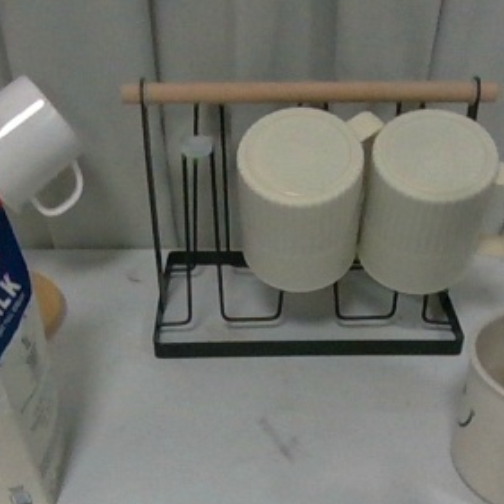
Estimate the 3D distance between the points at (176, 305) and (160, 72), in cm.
17.7
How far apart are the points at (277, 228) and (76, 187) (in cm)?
17.5
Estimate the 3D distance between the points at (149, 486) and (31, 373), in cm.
10.6
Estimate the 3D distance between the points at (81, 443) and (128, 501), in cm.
4.7
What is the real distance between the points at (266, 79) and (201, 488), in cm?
29.9
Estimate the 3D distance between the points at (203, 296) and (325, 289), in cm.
10.4
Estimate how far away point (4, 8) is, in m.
0.479
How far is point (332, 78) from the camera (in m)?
0.515
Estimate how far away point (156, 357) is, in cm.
51.6
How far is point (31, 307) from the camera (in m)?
0.383
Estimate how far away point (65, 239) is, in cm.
61.7
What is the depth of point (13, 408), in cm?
35.4
